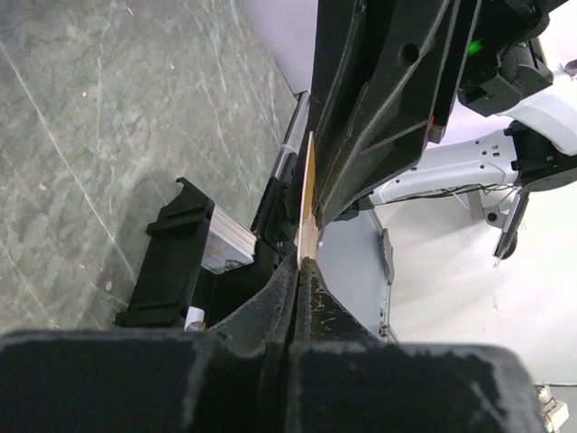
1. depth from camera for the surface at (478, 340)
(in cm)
181.8cm
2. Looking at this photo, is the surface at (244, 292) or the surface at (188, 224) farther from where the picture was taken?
the surface at (244, 292)
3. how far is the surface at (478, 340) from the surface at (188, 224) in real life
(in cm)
187.0cm
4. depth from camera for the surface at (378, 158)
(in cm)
19.2cm
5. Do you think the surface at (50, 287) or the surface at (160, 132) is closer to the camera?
the surface at (50, 287)
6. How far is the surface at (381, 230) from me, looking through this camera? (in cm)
106.6cm
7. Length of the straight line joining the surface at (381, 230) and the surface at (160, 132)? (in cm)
76.0cm
